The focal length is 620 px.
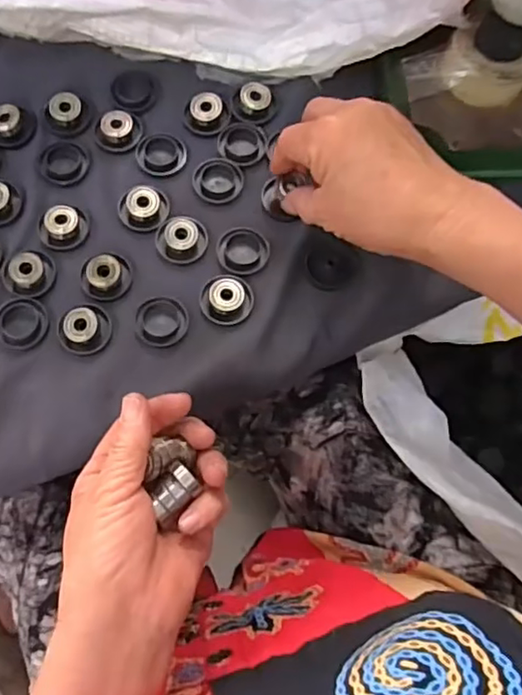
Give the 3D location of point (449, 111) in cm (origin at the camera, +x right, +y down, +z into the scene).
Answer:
(12.3, -15.4, 42.5)

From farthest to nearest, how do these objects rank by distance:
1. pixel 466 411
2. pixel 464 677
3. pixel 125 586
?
pixel 466 411 → pixel 125 586 → pixel 464 677

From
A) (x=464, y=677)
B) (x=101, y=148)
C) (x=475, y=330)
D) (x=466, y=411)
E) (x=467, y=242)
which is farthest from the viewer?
(x=466, y=411)

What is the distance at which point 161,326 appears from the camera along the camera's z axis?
0.38 meters

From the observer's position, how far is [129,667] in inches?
10.96

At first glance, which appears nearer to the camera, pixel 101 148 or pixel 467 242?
pixel 467 242

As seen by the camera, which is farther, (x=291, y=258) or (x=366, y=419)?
(x=366, y=419)

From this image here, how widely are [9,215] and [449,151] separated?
0.29 meters

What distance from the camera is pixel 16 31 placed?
408 millimetres

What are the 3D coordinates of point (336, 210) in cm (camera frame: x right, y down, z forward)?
(4.0, -7.5, 34.6)

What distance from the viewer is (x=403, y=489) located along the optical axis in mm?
454

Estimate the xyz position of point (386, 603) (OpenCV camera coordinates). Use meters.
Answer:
(0.064, 0.131, 0.319)

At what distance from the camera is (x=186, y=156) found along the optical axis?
1.414ft

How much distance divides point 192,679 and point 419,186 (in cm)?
28.8

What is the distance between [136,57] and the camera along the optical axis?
0.45 metres

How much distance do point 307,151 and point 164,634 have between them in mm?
261

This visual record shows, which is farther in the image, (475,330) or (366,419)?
(475,330)

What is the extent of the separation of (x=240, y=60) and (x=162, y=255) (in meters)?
0.16

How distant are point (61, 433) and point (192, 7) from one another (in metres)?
0.30

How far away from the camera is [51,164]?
415 millimetres

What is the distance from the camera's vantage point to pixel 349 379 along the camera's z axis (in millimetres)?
481

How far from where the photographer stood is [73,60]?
17.45 inches

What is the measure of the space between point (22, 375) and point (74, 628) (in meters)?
0.16
